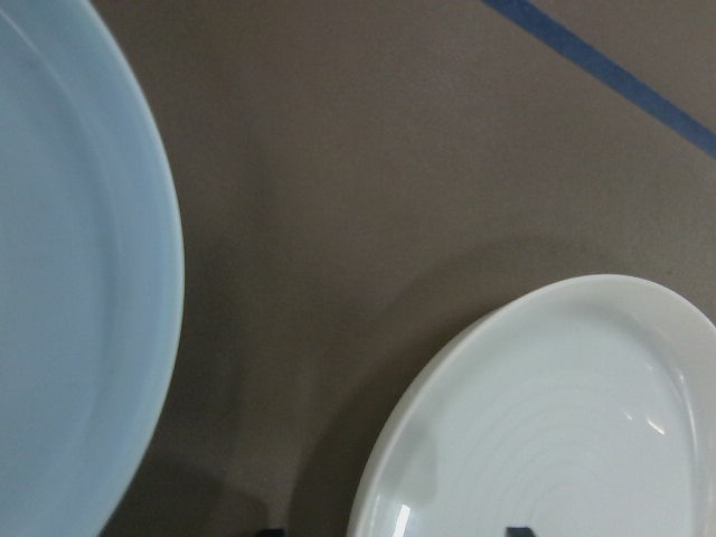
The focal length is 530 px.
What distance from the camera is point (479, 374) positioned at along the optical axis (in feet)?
0.556

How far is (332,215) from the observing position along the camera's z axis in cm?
15.3

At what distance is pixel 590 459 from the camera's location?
19.3 centimetres

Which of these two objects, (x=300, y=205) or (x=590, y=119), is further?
(x=590, y=119)

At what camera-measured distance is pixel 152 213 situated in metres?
0.122

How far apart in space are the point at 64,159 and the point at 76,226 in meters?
0.015

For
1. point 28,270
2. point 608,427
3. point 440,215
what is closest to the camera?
point 28,270

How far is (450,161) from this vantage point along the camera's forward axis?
0.556ft

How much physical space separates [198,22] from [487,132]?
9.4cm

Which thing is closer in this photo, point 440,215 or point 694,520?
point 440,215

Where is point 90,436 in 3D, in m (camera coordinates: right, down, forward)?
(-0.061, 0.036, 0.120)

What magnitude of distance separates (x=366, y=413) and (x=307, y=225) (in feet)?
0.194

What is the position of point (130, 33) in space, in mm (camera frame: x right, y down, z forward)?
(-56, -61, 130)

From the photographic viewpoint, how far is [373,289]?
15.9 cm

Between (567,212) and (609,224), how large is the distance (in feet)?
0.070

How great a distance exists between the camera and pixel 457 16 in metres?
0.170

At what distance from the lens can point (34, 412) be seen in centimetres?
11.8

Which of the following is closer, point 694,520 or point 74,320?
point 74,320

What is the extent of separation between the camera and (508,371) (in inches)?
6.90

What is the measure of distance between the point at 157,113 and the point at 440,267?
0.093m

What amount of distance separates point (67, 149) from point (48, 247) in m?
0.023

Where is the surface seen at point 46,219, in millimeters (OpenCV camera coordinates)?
(-70, -13, 119)

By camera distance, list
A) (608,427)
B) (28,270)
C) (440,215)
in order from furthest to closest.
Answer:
(608,427) > (440,215) > (28,270)
